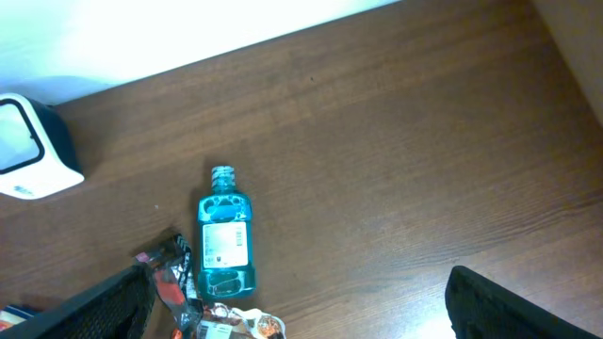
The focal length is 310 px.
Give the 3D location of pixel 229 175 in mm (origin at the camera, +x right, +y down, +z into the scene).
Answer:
(-97, 10, 428)

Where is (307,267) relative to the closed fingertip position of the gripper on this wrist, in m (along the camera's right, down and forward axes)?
(0.013, 0.106, 0.339)

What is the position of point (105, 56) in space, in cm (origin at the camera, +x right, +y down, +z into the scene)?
(-26.9, -15.6, 42.3)

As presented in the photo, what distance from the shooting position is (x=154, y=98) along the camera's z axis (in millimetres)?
481

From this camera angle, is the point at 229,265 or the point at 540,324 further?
the point at 229,265

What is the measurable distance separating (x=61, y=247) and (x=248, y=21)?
426 millimetres

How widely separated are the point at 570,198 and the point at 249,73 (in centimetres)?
52.9

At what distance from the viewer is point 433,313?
42.2 cm

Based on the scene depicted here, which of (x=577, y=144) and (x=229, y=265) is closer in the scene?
(x=229, y=265)

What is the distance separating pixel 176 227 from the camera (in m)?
0.443

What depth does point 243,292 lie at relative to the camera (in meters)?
0.394

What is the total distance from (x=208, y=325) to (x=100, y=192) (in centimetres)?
25.1

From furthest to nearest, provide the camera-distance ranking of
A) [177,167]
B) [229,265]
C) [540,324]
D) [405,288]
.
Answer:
[177,167] → [405,288] → [229,265] → [540,324]

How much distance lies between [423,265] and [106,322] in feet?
1.436

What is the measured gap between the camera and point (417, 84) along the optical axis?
1.611ft

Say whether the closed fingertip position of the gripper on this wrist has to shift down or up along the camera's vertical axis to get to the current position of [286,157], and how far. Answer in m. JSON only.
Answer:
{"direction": "up", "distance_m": 0.051}

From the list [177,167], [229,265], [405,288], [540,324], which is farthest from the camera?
[177,167]

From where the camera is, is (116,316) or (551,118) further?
(551,118)

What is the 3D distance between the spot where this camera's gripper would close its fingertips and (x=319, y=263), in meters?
0.356

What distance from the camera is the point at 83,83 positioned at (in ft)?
1.502

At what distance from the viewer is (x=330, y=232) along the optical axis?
443 millimetres

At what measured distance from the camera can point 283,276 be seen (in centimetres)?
43.1

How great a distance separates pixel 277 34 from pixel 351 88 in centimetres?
15.2

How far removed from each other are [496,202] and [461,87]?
0.623 ft

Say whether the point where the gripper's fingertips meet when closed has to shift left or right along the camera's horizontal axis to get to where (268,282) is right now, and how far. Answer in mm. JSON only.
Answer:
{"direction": "left", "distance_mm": 43}

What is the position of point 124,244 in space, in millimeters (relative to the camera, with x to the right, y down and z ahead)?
(-251, 109, 437)

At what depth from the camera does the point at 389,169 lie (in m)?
0.462
